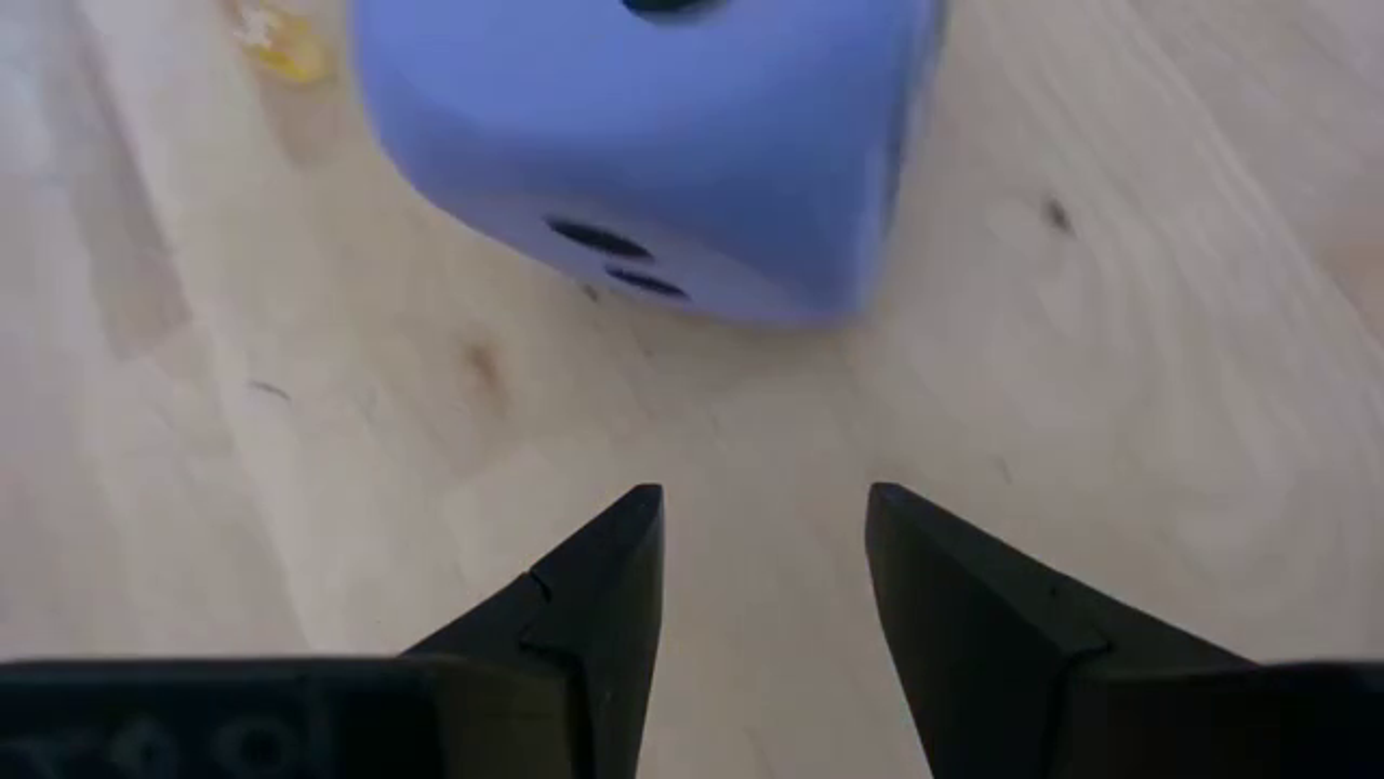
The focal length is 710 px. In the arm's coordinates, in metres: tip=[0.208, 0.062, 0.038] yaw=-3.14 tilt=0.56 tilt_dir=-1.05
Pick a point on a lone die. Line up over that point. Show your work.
Lone die: pixel (647, 141)
Where the gripper would land: (804, 504)
Gap right in the image ≈ -0.007 m
Gap up in the image ≈ 0.045 m
Image right, in the arm's axes = (cos(yaw), sin(yaw)) = (cos(-3.14), sin(-3.14)) = (-1.000, -0.002)
Image up, in the arm's axes = (-sin(yaw), cos(yaw)) = (0.002, -1.000)
Move = gap right × image right + gap up × image up = -0.007 × (-1.000, -0.002) + 0.045 × (0.002, -1.000) = (0.007, -0.045) m
Goal = tip + move = (0.208, 0.062) + (0.007, -0.045) = (0.215, 0.017) m
Length of the move = √(0.007² + (-0.045)²) = 0.046 m
Lined up already (within 0.02 m)? 0.046 ≥ 0.02, so no
